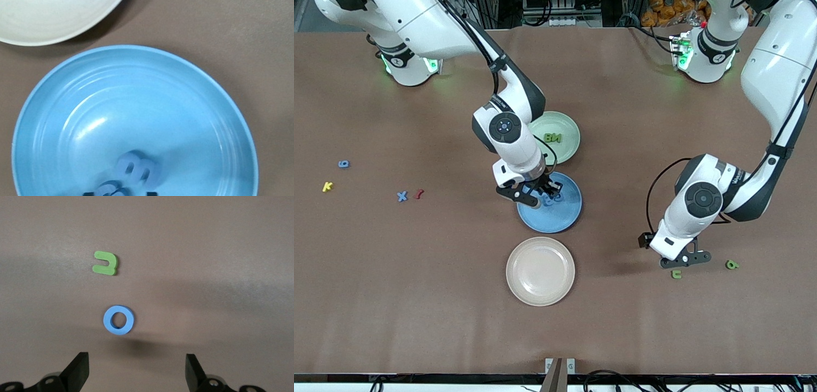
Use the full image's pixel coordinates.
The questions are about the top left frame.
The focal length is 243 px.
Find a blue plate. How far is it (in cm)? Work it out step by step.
Location: (28, 127)
Opposite edges: (14, 182), (246, 123)
Size in the image = sqrt((246 - 14)**2 + (182 - 123)**2) = 239 px
Actual size ~ 19.7 cm
Distance = focal length * actual size / size in the image = 243 * 19.7 / 239 = 20.0 cm
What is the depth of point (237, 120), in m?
0.177
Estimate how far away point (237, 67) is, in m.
0.190
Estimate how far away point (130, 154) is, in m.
0.204
